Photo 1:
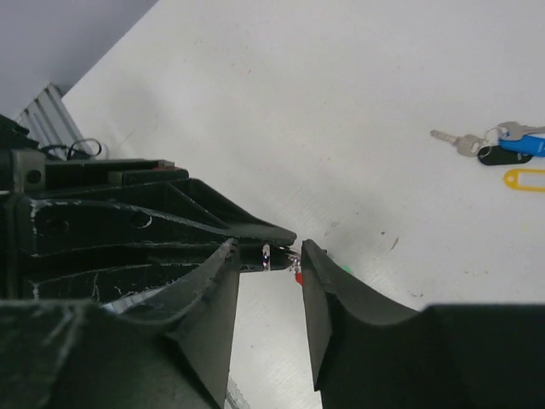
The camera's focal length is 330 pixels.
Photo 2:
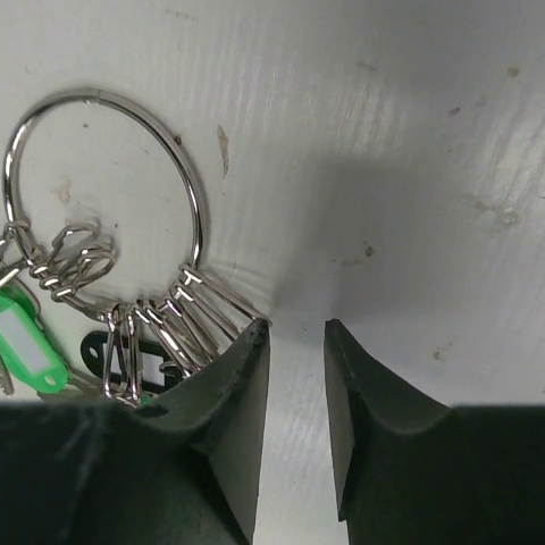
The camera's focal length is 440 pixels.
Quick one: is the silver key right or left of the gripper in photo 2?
Left.
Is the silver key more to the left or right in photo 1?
Right.
